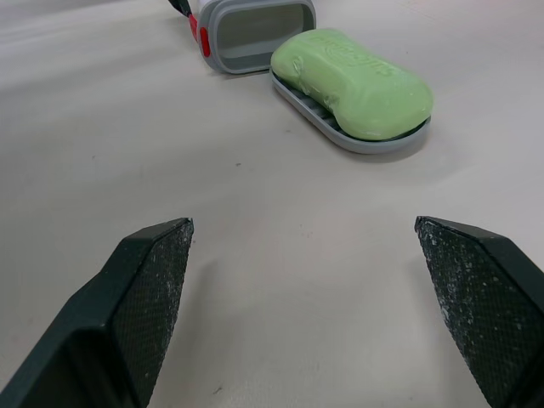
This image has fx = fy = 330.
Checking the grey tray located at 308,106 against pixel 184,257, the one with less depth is pixel 184,257.
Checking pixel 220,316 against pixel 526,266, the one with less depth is pixel 526,266.
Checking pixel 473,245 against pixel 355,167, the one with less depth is pixel 473,245.
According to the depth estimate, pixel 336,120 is 16cm from the camera.
